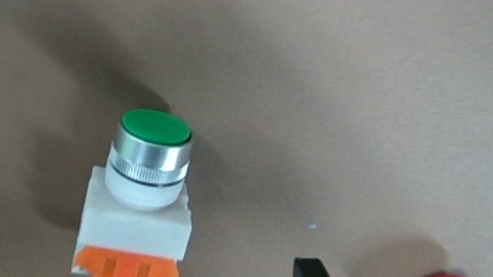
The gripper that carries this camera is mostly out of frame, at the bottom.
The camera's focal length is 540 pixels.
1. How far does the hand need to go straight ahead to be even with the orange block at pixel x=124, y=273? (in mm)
22
